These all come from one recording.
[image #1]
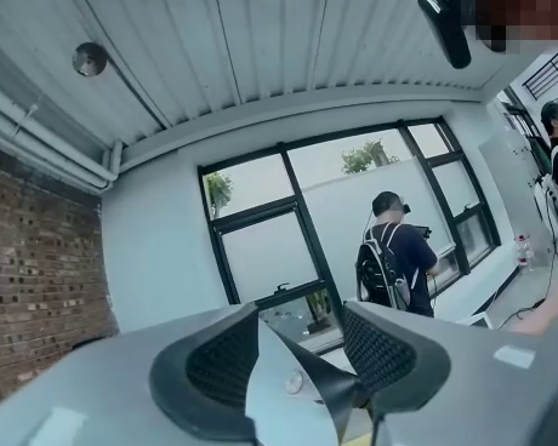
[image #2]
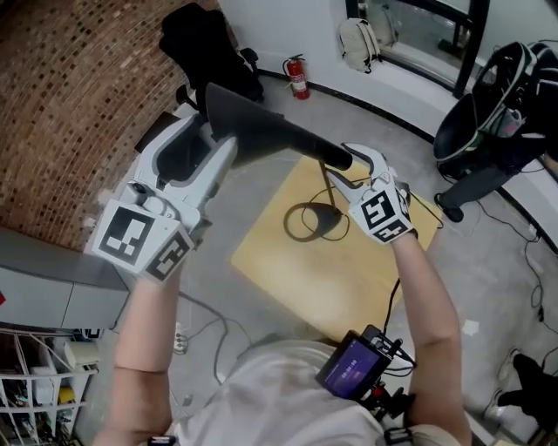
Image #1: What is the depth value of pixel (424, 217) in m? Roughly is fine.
roughly 1.7 metres

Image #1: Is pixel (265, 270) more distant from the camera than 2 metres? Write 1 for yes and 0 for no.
0

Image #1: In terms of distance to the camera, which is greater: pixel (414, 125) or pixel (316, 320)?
pixel (414, 125)

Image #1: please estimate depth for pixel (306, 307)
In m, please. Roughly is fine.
roughly 1.7 metres

